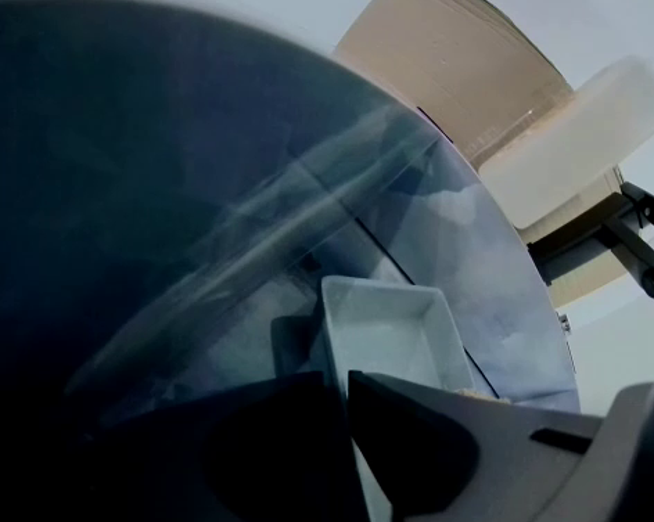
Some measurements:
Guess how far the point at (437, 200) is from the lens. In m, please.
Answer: 0.191 m
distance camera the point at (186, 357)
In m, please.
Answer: 0.097 m
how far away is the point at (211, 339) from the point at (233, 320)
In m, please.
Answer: 0.018 m
